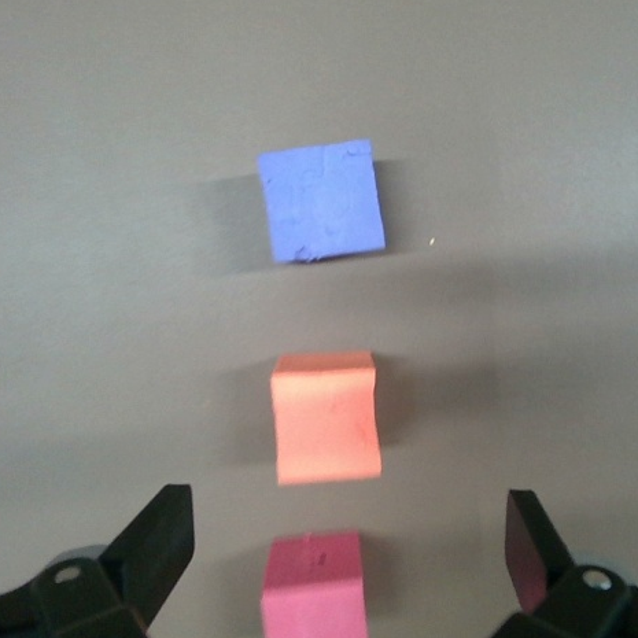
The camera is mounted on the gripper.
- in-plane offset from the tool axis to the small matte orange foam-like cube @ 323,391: 1.0 inches left, 0.4 inches up.
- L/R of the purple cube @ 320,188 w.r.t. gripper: Left.
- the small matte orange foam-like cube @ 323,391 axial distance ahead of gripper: 5.3 inches.
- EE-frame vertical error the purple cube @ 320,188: 4.8 inches up.
